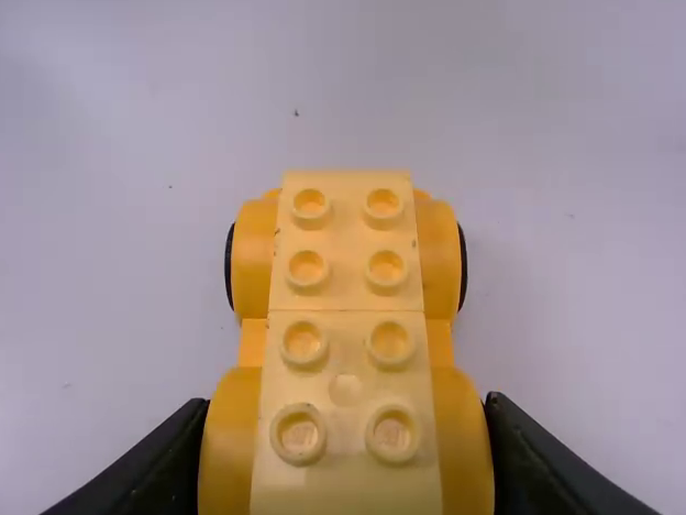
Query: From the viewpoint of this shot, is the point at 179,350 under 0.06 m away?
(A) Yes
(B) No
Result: (B) No
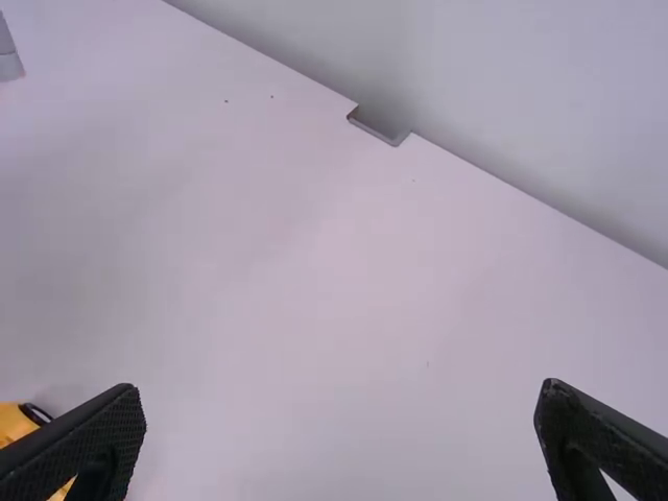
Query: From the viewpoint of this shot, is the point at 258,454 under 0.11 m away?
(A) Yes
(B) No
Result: (B) No
